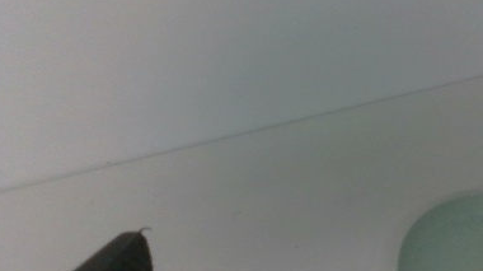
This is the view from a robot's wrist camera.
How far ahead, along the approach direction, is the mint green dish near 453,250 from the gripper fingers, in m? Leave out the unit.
0.334
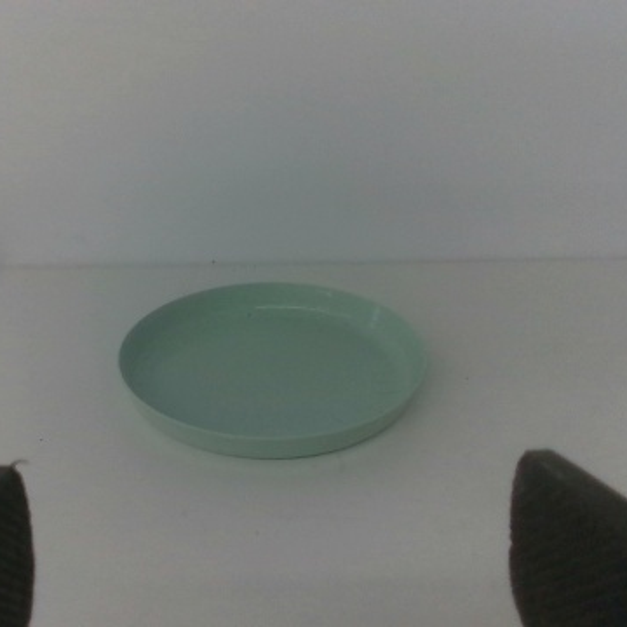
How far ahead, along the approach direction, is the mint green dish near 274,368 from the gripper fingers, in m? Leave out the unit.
0.336
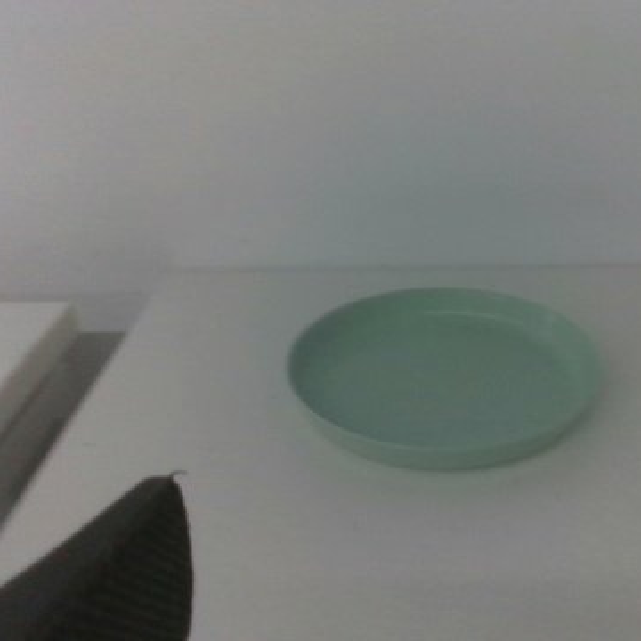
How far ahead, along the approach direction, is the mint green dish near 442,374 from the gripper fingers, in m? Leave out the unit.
0.341
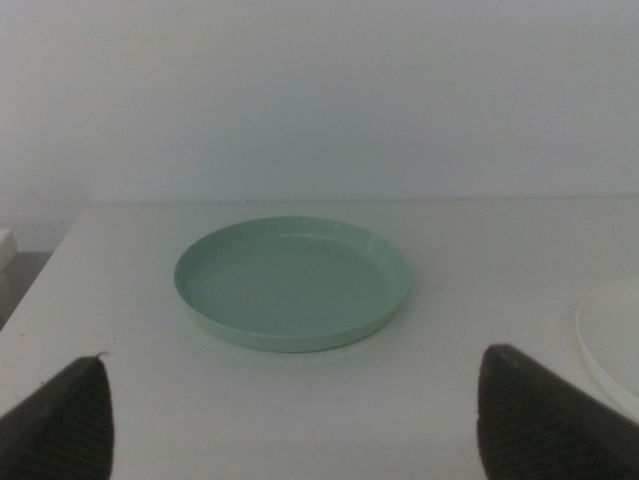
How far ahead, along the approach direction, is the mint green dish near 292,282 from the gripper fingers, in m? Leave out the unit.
0.336
